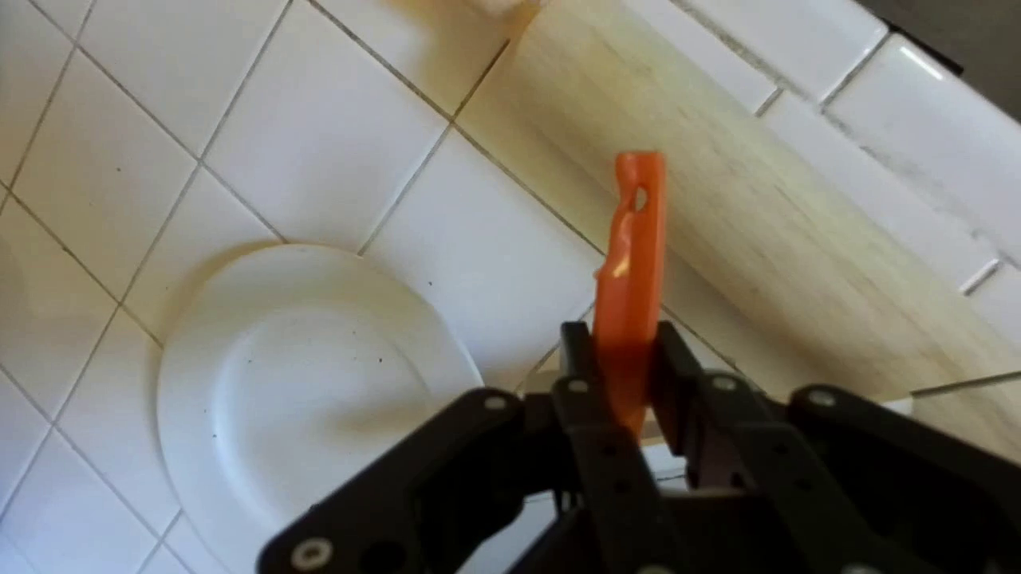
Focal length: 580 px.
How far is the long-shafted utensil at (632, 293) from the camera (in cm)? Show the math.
Real span ≈ 1.7 cm
Endpoints: (596, 290), (660, 296)
Apparent span = √((660 - 596)² + (296 - 290)²) = 64 px
Depth = focal length · real span / apparent span = 580 · 1.7 / 64 = 15.4 cm
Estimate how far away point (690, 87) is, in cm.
21.1
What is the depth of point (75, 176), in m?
0.370
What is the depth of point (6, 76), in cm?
37.5
